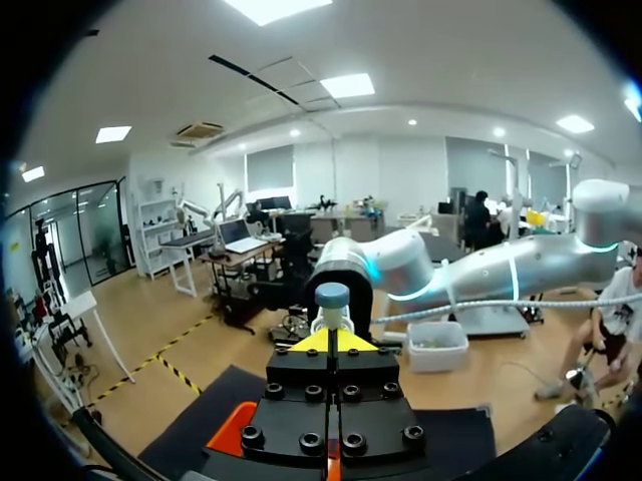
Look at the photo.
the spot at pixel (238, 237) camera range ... 197.5 cm
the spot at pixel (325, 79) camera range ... 191.6 cm
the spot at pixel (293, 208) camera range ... 528.6 cm
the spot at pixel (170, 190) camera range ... 351.1 cm
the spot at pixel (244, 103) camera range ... 232.2 cm
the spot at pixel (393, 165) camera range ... 432.9 cm
